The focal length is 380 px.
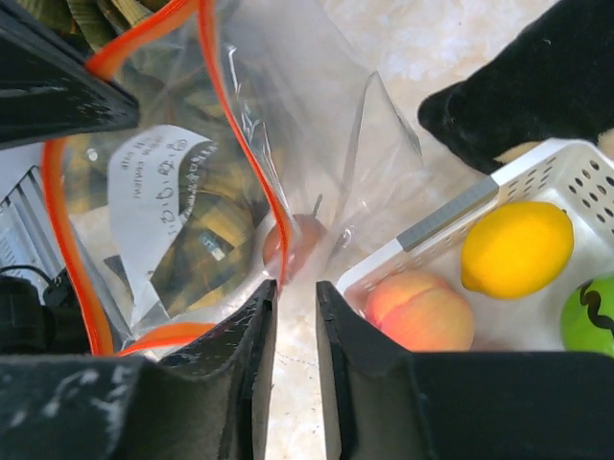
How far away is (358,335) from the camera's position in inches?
3.49

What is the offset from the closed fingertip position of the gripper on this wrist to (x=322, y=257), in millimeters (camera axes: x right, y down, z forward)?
(20, 5, 241)

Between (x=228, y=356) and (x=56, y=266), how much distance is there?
576mm

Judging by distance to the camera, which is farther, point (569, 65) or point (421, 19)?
point (421, 19)

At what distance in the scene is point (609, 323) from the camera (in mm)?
227

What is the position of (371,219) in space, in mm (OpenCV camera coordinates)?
(65, -13, 379)

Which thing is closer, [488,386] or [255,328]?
[488,386]

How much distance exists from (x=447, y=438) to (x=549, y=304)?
1.078ft

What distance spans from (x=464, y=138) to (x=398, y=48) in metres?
0.166

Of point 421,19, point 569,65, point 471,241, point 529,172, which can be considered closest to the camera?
point 569,65

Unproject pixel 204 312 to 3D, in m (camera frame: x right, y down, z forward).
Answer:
(-0.114, 0.089, 0.420)

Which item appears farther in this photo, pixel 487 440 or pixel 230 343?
pixel 230 343

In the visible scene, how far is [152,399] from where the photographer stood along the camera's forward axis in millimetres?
40

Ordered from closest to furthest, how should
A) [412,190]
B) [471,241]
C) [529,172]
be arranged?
[529,172] < [471,241] < [412,190]

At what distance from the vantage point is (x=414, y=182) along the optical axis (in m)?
0.370

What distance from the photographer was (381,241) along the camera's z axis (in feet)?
1.214

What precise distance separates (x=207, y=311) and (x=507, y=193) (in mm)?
318

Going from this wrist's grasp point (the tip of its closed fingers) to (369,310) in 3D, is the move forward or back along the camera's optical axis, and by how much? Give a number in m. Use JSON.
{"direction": "forward", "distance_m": 0.147}

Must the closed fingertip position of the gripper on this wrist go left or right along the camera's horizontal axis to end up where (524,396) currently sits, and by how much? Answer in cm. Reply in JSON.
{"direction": "right", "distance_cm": 2.2}

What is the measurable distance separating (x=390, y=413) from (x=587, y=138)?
264mm

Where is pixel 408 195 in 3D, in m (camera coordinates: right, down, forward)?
(0.100, -0.038, 0.370)

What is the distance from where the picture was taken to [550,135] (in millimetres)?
247

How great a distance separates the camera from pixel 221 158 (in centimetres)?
37.3

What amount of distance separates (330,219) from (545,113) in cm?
21.1

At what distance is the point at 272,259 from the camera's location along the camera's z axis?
405 mm

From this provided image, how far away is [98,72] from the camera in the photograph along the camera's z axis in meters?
0.170

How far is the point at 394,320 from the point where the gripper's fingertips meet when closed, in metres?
0.150
